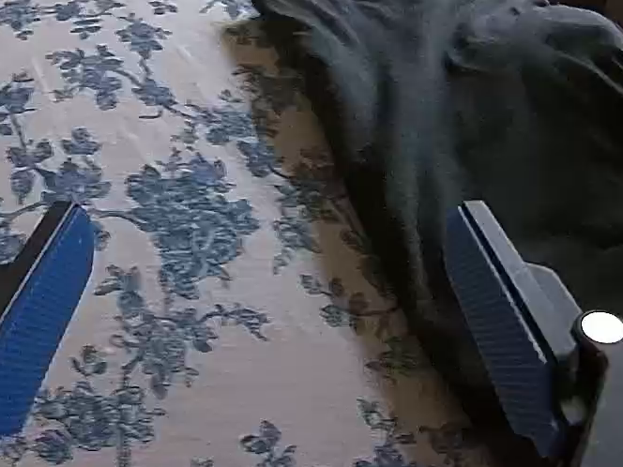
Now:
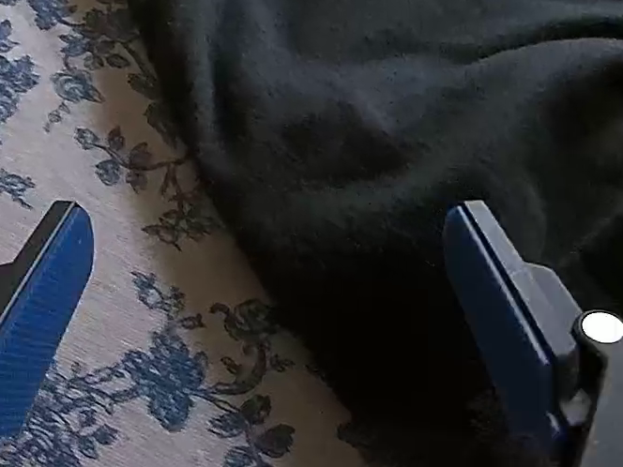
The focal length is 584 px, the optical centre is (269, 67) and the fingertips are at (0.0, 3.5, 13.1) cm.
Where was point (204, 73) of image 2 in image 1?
[415, 242]
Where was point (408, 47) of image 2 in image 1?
[561, 228]
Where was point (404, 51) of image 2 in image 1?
[559, 232]
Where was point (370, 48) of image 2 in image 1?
[533, 227]
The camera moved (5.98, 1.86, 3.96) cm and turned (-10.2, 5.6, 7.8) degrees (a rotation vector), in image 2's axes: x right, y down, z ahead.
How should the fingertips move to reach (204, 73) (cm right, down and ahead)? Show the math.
Same point in image 1: (415, 242)
Lens distortion: small
Corrected for the turn = (415, 242) rotated by (10.2, -5.6, -7.8) degrees = (366, 115)
Shift in x = 366 - 204 = 162 px
Pixels from centre = 366 - 269 = 97 px
Depth = (focal length * move right - pixels from centre * move ahead) / shift = (584 * 5.98 - 97 * 3.96) / 162 = (3492.32 - 384.12) / 162 = 3108.2 / 162 = 19.2 cm
Right of the camera = (x - centre x) * depth / focal length = (204 - 269) * 19.2 / 584 = -2.1 cm
Down from the camera = (y - centre y) * depth / focal length = (73 - 67) * 19.2 / 584 = 0.2 cm
From the fingertips = (right, down, depth) - fingertips = (-2.1, 0.2, 19.2) - (0.0, 3.5, 13.1) = (-2.1, -3.3, 6.1) cm
Between the fingers? no
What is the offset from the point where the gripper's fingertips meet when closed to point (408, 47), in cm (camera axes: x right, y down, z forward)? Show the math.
Same point in image 1: (561, 228)
Lens distortion: too large to triangulate
Depth by eye ~ 19.6 cm
Right of the camera = (x - centre x) * depth / focal length = (408 - 269) * 19.6 / 584 = 4.7 cm
Down from the camera = (y - centre y) * depth / focal length = (47 - 67) * 19.6 / 584 = -0.7 cm
From the fingertips = (right, down, depth) - fingertips = (4.7, -0.7, 19.6) - (0.0, 3.5, 13.1) = (4.7, -4.2, 6.5) cm
Between the fingers? no
